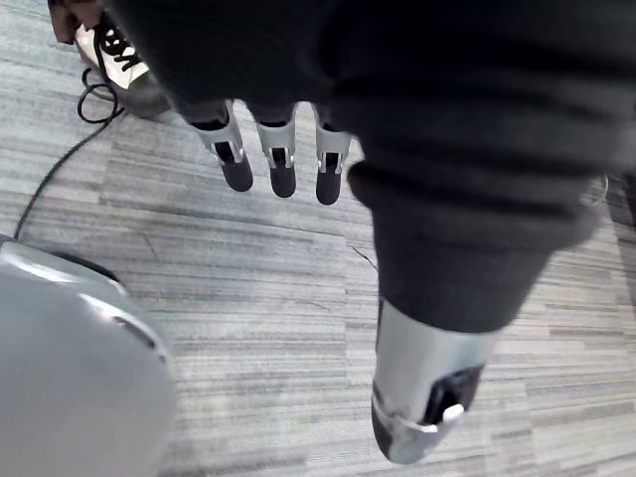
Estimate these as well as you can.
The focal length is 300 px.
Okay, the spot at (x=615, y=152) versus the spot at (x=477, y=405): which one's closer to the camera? The spot at (x=615, y=152)
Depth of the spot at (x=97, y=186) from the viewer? Approx. 0.453 meters
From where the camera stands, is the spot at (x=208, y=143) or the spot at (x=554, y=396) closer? The spot at (x=208, y=143)
